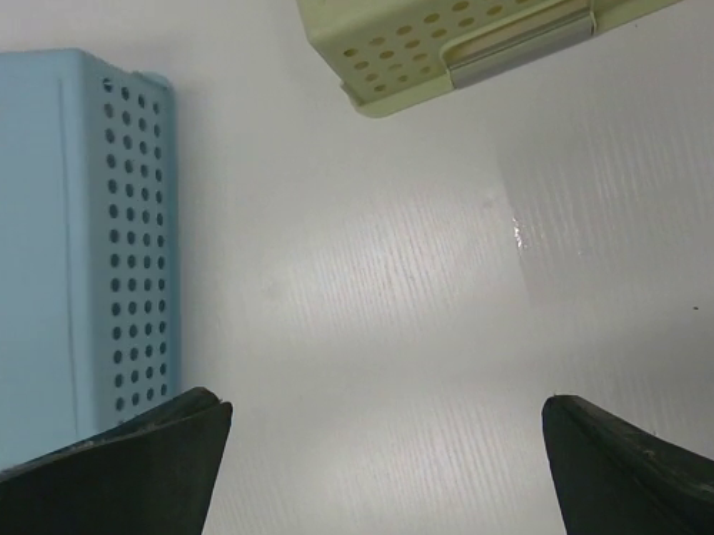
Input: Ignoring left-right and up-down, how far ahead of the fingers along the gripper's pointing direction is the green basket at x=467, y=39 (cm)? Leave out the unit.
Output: 22.3
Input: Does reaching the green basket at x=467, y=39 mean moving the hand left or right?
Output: right
